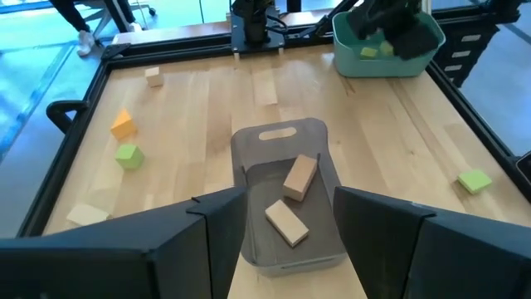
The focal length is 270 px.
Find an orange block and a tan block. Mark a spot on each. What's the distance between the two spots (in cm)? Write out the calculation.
Orange block: at (124, 127), depth ≈ 50.8 cm
Tan block: at (301, 174), depth ≈ 39.9 cm
Difference in the image plane ≈ 33.1 cm
Depth difference = 50.8 - 39.9 = 10.9 cm
Straight-line distance = √(difference in the image plane² + depth difference²) = √(33.1² + 10.9²) = 34.8 cm
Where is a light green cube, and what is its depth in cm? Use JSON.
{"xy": [369, 52], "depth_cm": 56.0}
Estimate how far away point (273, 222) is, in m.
0.373
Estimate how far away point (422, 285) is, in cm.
6.1
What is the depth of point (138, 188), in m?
0.444
